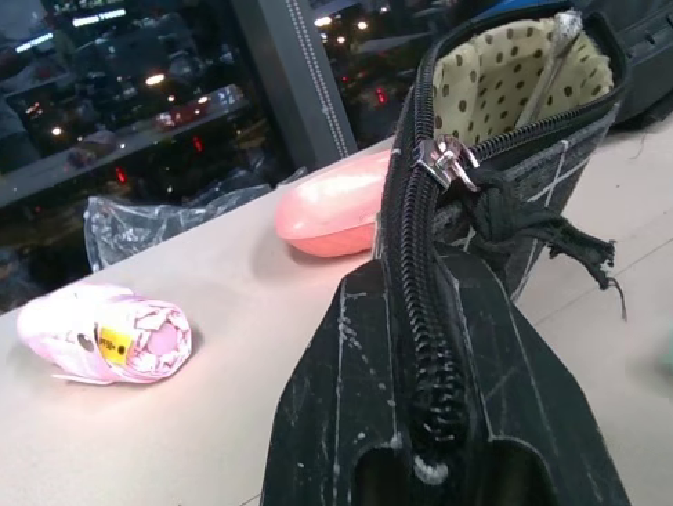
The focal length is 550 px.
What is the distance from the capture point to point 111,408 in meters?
0.318

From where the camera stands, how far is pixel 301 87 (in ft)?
2.720

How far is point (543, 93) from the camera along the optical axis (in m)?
0.148

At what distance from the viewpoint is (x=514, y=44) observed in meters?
0.143

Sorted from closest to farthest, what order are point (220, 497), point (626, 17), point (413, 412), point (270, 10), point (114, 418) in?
point (413, 412)
point (220, 497)
point (114, 418)
point (626, 17)
point (270, 10)

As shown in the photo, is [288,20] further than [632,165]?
Yes

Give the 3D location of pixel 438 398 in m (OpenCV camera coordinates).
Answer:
(0.011, 0.016, 0.061)

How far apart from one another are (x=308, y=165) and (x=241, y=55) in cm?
22.3

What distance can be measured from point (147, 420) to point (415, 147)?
252mm

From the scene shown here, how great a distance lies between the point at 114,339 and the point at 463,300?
294 millimetres

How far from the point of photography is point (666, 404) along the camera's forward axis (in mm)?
190

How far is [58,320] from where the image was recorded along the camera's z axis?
13.67 inches

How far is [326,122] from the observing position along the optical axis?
2.792 feet

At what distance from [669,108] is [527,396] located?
1.481 feet

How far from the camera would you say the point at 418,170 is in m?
0.092

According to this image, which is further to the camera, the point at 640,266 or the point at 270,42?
the point at 270,42

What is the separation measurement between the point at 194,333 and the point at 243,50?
0.669 metres

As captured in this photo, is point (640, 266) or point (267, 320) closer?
point (640, 266)

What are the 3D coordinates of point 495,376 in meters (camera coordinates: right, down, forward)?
(0.018, 0.014, 0.063)

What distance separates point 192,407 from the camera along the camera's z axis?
11.53 inches

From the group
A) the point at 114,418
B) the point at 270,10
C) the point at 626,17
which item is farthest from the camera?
the point at 270,10

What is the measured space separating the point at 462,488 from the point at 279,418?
0.022m

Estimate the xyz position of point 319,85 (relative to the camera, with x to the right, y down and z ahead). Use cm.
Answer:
(-2.4, -25.4, 83.0)
